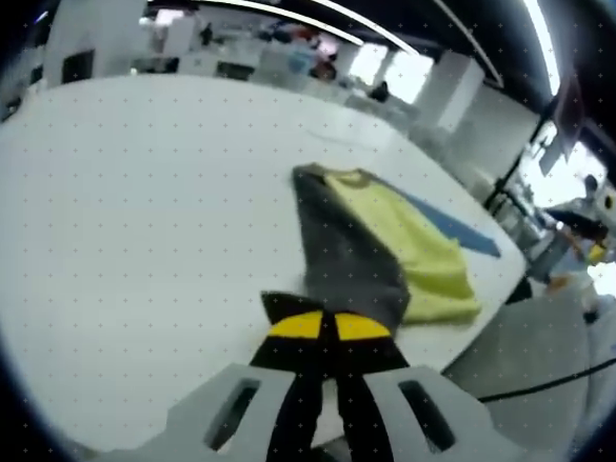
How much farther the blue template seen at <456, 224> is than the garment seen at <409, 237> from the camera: 134 millimeters.
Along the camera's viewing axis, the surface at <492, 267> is 398 millimeters out.
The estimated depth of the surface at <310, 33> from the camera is 4279 millimeters.
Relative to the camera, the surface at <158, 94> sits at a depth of 479 millimeters.
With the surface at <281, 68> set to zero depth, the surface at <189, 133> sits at -1113 millimeters.
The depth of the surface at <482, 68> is 2534 millimeters.
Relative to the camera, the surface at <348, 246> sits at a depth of 264 millimeters.
